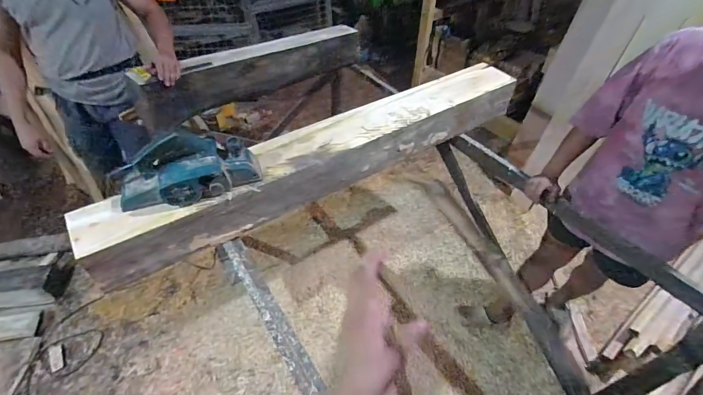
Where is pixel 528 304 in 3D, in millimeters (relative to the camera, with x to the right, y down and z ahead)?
(759, 459, 1494)

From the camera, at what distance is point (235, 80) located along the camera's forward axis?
136.9cm

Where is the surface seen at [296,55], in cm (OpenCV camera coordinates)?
(-23.2, -59.9, 147.4)

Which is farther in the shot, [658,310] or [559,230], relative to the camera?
[658,310]

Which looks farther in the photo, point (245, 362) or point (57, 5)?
point (245, 362)

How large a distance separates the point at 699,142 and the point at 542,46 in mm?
1473

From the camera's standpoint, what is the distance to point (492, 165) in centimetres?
126.4

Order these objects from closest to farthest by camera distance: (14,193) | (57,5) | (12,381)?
(57,5), (12,381), (14,193)

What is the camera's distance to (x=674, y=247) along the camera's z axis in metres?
1.007

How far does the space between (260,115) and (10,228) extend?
1.585 meters

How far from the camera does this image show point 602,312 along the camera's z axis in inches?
67.31

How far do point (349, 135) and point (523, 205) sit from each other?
144.0 centimetres

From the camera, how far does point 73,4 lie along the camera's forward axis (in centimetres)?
116.7

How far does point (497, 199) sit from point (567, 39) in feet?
2.864

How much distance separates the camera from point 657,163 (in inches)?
36.46

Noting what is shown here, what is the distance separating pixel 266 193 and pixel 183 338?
1.017 metres

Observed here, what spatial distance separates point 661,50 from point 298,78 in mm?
1253

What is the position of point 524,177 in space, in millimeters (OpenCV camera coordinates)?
(577, -67, 1166)

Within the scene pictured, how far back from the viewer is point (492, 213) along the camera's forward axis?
203.4 cm

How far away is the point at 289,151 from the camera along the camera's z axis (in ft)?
3.252

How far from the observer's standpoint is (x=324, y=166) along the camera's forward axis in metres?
1.013

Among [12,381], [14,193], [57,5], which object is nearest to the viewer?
[57,5]

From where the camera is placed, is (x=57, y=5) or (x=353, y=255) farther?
(x=353, y=255)
